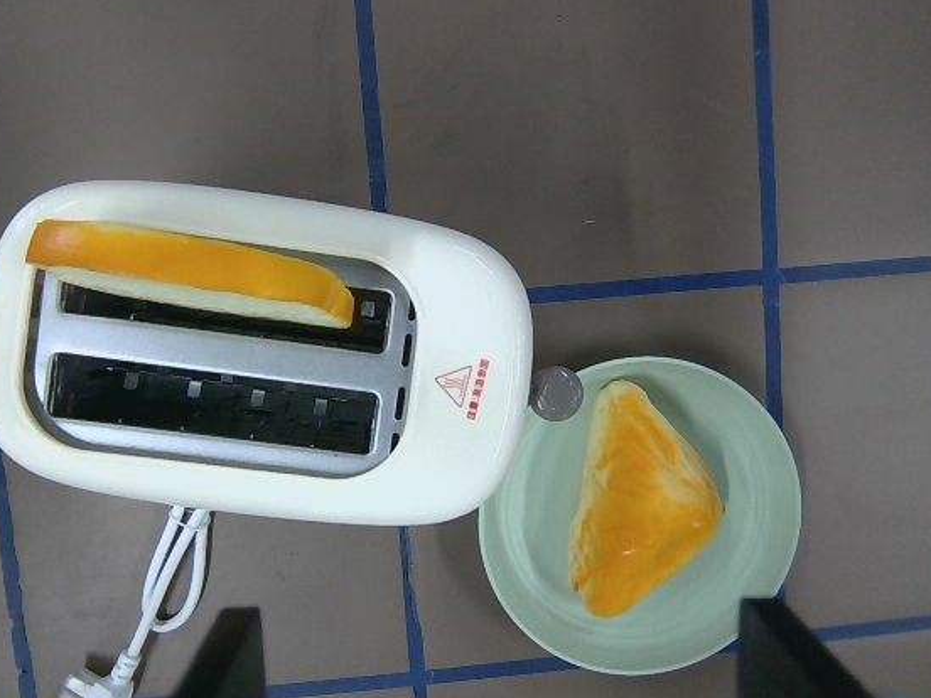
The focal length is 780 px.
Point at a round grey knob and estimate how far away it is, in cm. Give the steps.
Pixel: (555, 385)
Edges: (556, 366), (556, 420)
Size in the image = 420 - 366 = 54 px
True size ~ 2.4 cm
Distance from the camera = focal length * true size / size in the image = 780 * 2.4 / 54 = 34.7 cm
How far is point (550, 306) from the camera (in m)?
0.486
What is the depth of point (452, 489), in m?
0.319
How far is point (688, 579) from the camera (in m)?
0.501
